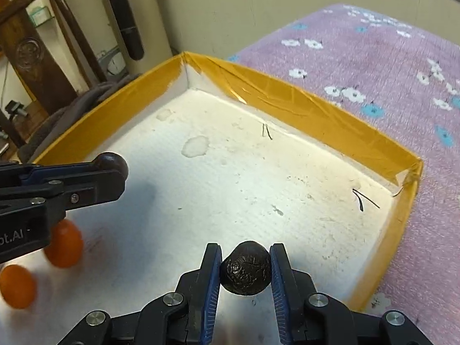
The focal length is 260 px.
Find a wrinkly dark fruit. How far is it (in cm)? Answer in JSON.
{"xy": [245, 272], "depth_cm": 10.9}
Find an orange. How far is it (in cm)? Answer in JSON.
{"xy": [65, 249], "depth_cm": 13.5}
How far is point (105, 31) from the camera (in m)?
1.36
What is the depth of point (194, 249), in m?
0.16
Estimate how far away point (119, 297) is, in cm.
13.9
